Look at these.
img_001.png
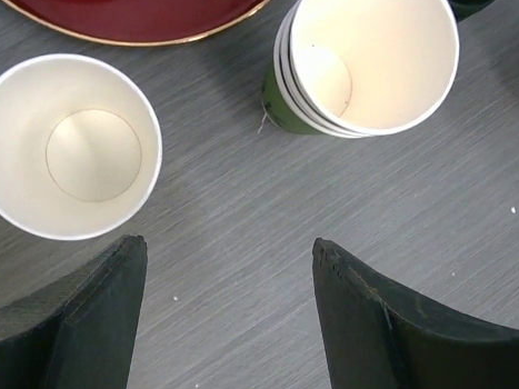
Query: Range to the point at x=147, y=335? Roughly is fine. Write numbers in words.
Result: three hundred thirty-nine millimetres
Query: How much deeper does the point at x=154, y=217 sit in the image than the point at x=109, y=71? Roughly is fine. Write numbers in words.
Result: one hundred thirty-two millimetres
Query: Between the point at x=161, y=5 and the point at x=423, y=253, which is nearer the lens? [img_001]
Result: the point at x=161, y=5
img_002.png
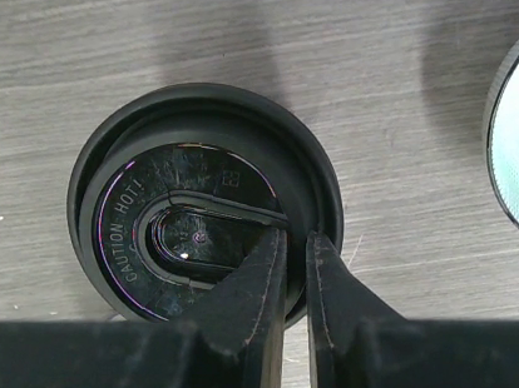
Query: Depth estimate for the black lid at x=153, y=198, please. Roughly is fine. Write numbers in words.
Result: one hundred forty-seven millimetres
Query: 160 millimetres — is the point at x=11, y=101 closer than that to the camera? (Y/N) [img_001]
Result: N
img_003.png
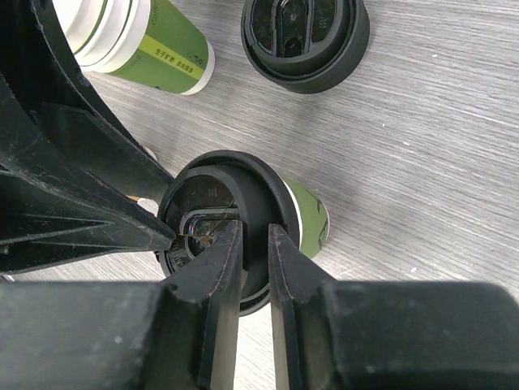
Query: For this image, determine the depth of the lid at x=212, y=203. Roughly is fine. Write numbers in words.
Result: one hundred fifty-eight millimetres
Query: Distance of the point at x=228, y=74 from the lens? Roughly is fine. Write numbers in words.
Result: three hundred four millimetres
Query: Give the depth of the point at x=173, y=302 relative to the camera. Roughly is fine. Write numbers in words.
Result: forty-one millimetres
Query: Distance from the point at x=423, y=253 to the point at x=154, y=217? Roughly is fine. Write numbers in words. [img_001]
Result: two hundred thirty-one millimetres
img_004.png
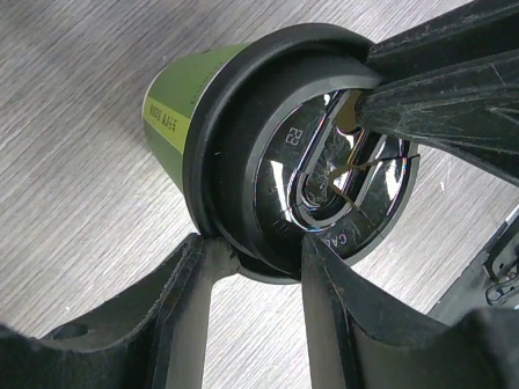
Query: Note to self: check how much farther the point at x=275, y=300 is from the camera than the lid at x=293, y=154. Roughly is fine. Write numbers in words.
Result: one hundred seventy-eight millimetres
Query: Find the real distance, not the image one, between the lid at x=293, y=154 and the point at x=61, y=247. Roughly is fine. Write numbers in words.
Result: one hundred fifty-three millimetres
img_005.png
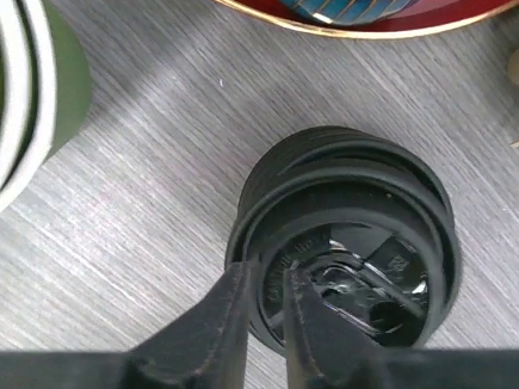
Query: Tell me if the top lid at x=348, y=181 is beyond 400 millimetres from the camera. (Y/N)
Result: N
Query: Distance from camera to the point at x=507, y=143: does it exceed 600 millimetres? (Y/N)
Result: N
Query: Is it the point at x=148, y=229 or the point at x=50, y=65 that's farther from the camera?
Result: the point at x=148, y=229
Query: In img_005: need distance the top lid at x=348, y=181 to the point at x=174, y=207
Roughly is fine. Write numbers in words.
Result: ninety-three millimetres
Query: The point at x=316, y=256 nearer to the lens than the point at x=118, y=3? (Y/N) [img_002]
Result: Y
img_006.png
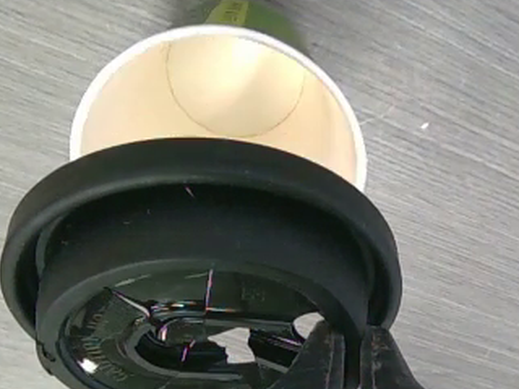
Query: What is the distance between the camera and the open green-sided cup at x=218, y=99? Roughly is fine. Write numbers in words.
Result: three hundred two millimetres
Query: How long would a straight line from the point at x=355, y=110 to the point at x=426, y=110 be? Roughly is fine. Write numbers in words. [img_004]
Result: twenty-one millimetres
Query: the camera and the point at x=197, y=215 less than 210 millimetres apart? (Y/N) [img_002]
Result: Y
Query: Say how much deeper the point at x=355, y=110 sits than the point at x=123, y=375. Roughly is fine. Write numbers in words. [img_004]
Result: eighty-one millimetres
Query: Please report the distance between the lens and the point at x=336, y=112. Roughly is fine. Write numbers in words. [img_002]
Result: two hundred thirty-eight millimetres
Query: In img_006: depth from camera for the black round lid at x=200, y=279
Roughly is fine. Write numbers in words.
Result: one hundred thirty-four millimetres
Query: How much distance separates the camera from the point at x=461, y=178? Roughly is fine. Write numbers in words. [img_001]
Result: three hundred eighty-nine millimetres
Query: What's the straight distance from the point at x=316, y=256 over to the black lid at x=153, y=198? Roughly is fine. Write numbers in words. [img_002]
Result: fifty-six millimetres
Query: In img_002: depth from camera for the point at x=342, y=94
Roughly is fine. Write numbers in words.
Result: two hundred thirty-four millimetres
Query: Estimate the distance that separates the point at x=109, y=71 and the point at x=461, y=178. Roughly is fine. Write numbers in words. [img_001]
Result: three hundred twelve millimetres
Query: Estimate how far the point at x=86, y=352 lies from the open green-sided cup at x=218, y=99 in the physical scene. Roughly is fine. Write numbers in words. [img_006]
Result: one hundred seventy-four millimetres
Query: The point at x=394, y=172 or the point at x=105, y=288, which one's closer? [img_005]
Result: the point at x=394, y=172
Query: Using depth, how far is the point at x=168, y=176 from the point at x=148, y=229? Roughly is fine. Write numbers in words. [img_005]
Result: twenty-seven millimetres
